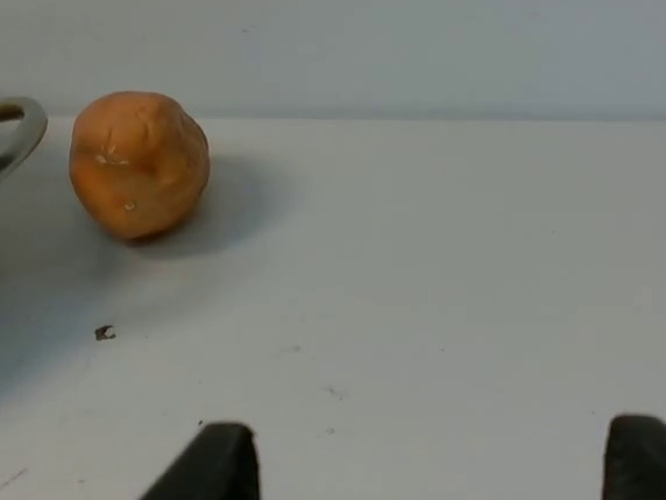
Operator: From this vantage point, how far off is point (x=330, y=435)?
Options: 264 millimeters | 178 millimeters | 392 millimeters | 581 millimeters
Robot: 392 millimeters
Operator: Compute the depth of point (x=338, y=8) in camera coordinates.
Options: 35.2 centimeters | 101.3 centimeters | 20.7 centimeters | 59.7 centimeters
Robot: 59.7 centimeters
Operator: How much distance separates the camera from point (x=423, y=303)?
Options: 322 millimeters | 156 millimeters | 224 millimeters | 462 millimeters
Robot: 462 millimeters
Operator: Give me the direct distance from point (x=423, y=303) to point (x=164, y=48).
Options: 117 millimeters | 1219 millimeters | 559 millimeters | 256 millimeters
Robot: 256 millimeters
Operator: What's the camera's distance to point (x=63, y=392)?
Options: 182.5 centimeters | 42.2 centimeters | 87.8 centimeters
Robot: 42.2 centimeters
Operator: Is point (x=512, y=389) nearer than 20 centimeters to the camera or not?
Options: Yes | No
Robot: No
